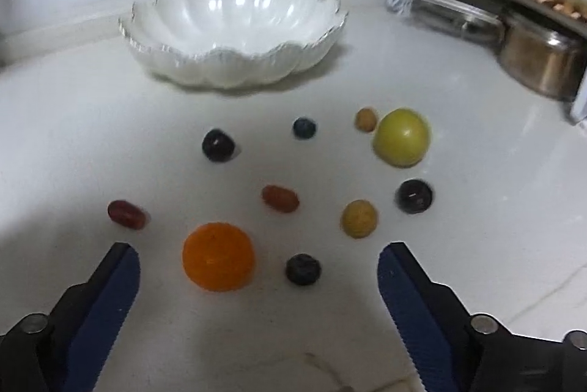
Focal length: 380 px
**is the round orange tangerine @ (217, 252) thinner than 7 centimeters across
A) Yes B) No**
A) Yes

